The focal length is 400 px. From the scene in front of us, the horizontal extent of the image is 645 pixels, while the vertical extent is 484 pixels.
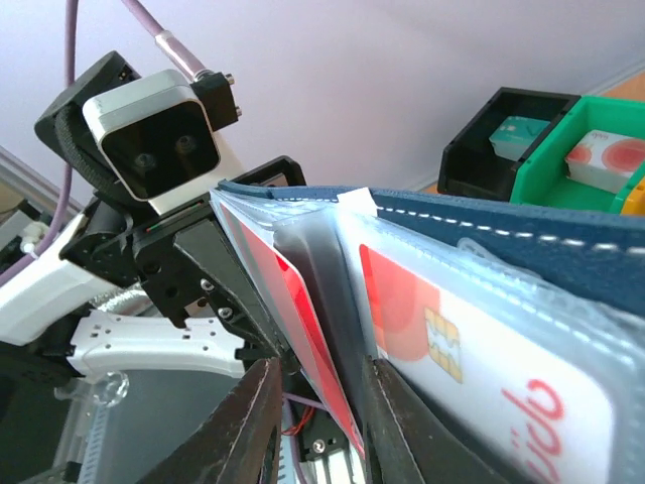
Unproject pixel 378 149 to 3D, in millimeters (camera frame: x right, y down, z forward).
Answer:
(101, -153, 679)

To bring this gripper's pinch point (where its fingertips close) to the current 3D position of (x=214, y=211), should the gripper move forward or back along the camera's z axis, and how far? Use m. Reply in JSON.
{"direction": "forward", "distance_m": 0.088}

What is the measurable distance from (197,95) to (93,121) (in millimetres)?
41

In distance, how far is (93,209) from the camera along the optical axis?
1.022 feet

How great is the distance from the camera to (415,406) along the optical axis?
0.219ft

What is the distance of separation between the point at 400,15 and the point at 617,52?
1.235 ft

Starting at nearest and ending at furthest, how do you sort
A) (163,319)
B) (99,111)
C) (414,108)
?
(99,111) → (163,319) → (414,108)

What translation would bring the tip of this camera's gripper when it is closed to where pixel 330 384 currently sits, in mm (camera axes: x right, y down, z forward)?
(3, 12, 28)

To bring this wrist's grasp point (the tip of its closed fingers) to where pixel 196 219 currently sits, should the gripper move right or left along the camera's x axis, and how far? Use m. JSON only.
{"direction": "left", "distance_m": 0.059}

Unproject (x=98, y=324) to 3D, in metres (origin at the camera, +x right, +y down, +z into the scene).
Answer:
(-0.252, 0.097, 0.447)

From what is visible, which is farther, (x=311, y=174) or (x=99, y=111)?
(x=311, y=174)

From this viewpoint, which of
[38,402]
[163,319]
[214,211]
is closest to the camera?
[214,211]

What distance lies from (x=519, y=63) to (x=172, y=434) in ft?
2.623

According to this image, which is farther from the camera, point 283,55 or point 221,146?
point 283,55

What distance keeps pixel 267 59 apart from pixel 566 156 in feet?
1.393

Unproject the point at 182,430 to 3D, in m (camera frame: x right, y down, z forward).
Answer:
(-0.214, 0.299, 0.615)

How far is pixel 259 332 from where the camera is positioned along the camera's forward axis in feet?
0.526

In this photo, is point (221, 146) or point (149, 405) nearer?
point (221, 146)

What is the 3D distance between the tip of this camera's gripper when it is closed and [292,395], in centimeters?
45.6

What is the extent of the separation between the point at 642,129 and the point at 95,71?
1.870ft

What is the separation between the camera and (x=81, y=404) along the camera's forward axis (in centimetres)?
78.1

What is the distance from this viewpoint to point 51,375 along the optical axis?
0.432 m

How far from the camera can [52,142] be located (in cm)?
23.1

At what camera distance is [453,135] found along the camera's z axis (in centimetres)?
68.2

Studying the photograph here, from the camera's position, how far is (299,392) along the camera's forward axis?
0.516m

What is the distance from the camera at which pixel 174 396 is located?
0.666 metres

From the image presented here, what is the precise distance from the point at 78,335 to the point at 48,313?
0.265 feet
